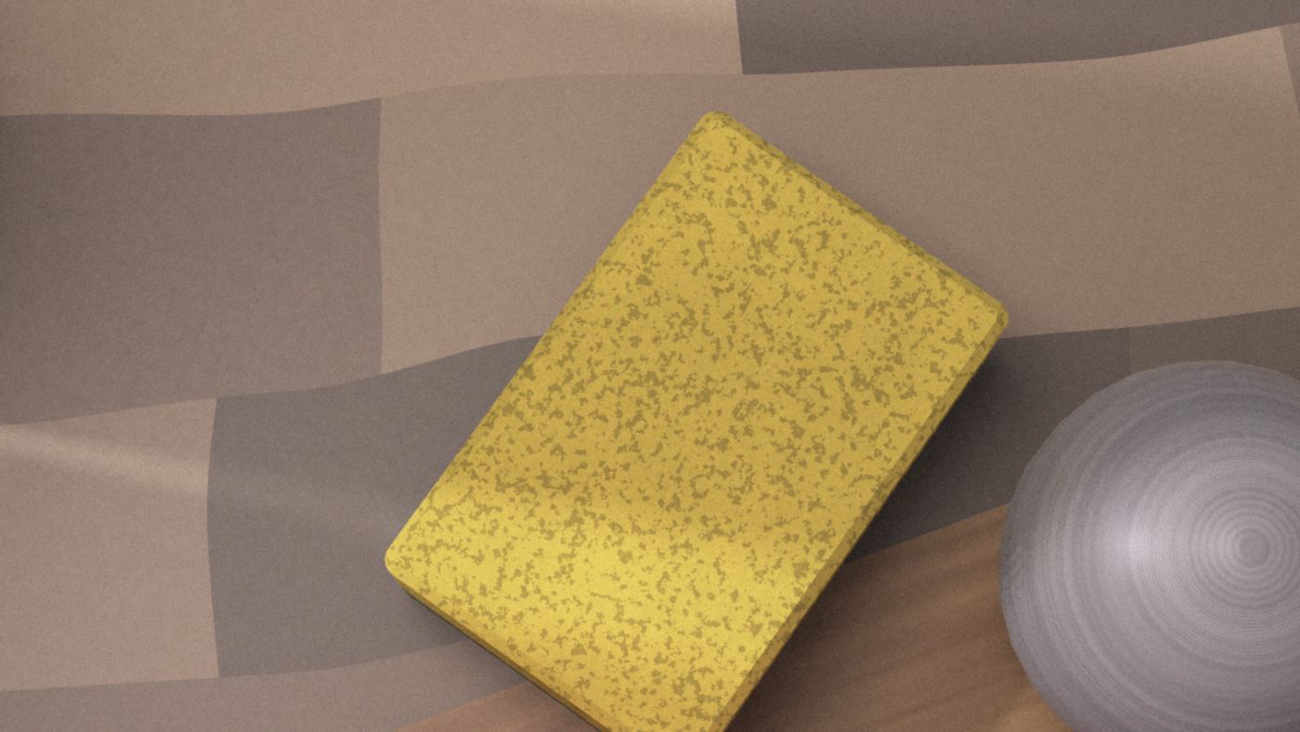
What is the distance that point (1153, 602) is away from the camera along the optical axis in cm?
48.4

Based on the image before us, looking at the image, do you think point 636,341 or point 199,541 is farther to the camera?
point 199,541

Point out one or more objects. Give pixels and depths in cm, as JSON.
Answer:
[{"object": "sponge", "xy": [696, 440], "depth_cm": 51.7}]

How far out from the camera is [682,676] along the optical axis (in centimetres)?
51.0

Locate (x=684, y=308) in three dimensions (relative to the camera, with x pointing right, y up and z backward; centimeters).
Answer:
(0.6, 1.0, -52.0)

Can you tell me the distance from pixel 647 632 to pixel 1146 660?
0.082 metres

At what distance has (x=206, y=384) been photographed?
55.9 cm

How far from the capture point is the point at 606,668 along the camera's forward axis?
1.674 feet

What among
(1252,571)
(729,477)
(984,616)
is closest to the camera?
(1252,571)

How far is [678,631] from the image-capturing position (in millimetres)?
511

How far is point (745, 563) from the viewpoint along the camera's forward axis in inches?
20.20

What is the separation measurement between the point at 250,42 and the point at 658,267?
0.324 feet

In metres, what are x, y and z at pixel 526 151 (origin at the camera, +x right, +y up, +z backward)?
(-0.023, 0.039, -0.566)

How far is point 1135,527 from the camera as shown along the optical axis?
48.7 cm

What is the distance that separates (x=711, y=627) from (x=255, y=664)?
0.294ft

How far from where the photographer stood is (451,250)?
1.847ft

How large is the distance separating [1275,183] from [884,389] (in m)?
0.096
